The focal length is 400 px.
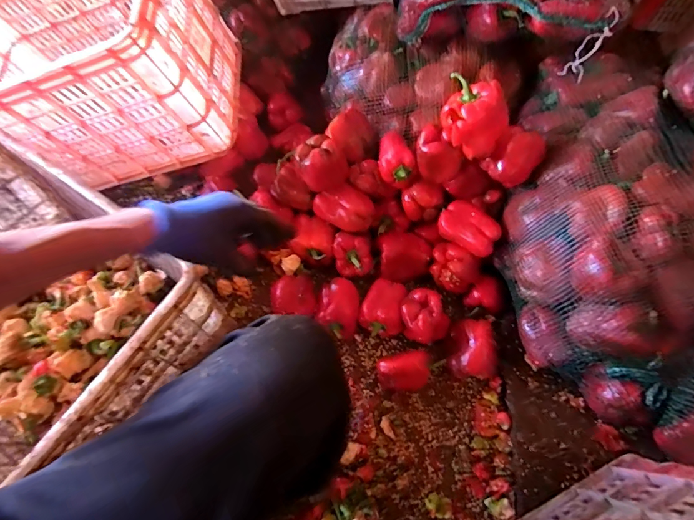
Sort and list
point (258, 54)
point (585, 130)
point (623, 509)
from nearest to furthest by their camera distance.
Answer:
point (623, 509), point (585, 130), point (258, 54)

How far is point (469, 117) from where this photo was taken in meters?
0.656

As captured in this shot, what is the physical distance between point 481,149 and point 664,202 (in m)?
0.288

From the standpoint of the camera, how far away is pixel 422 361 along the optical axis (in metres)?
0.723

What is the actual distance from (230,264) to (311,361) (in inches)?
7.17

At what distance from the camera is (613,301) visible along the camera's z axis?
1.937 ft

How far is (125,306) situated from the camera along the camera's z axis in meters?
0.684

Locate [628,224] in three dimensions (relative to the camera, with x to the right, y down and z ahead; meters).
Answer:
(0.429, -0.054, 0.610)

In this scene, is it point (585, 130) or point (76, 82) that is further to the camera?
point (585, 130)

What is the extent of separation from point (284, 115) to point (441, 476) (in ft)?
2.809

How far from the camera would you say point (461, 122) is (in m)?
0.661

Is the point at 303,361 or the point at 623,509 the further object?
the point at 623,509

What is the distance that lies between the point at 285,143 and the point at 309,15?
0.366 m

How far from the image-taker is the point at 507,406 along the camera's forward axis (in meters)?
0.733

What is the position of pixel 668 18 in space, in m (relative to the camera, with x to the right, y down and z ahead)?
(0.896, -0.675, 1.116)

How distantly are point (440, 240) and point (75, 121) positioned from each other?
2.417ft

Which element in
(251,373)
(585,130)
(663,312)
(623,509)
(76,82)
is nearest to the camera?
(251,373)

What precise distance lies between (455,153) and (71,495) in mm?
694

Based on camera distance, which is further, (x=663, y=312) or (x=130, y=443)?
(x=663, y=312)

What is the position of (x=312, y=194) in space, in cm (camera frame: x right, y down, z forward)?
(-7.1, -13.6, 83.5)

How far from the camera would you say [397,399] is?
30.10 inches

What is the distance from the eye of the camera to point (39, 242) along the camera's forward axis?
0.358m

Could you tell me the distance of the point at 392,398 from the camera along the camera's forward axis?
76.5 centimetres
